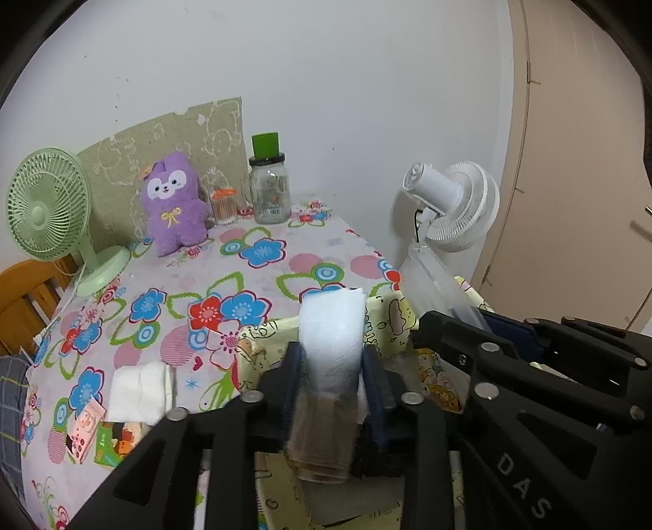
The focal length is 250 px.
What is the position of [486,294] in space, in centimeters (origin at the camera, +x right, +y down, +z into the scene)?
(83.6, 5.0, 114.9)

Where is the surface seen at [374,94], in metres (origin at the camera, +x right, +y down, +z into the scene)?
(0.122, -0.511, 0.524)

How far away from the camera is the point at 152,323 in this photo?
0.960 feet

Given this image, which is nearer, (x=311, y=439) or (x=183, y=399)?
(x=311, y=439)

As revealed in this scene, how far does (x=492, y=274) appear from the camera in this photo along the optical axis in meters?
1.076

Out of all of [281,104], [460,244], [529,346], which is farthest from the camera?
[460,244]

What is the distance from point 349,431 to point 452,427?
49mm

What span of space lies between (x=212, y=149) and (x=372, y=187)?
0.465m

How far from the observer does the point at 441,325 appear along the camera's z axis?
0.103 metres

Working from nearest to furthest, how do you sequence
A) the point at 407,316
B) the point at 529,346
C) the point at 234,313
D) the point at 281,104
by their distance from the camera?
the point at 529,346 < the point at 407,316 < the point at 234,313 < the point at 281,104

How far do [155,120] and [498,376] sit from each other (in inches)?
25.96

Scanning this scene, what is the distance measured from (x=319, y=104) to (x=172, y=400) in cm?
65.4

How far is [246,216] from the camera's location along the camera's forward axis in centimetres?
54.0

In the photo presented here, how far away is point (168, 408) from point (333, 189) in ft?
2.079

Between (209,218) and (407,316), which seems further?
(209,218)

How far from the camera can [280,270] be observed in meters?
0.380

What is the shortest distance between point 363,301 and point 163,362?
236 mm

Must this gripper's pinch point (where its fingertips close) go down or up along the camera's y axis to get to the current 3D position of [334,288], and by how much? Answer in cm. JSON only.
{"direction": "up", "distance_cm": 3.0}

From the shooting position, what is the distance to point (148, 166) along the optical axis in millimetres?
398

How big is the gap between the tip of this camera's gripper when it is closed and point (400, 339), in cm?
10.7

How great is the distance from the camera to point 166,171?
0.405 meters

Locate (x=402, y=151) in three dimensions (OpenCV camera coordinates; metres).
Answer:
(0.223, -0.407, 0.664)

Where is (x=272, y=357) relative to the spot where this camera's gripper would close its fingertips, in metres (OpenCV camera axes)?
(-0.042, 0.020, 0.052)

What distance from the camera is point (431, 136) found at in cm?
66.0

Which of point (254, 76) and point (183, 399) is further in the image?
point (254, 76)

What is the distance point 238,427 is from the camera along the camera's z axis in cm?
6.1

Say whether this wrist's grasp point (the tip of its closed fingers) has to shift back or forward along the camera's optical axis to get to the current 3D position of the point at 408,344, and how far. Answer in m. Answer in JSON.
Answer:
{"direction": "forward", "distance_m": 0.091}
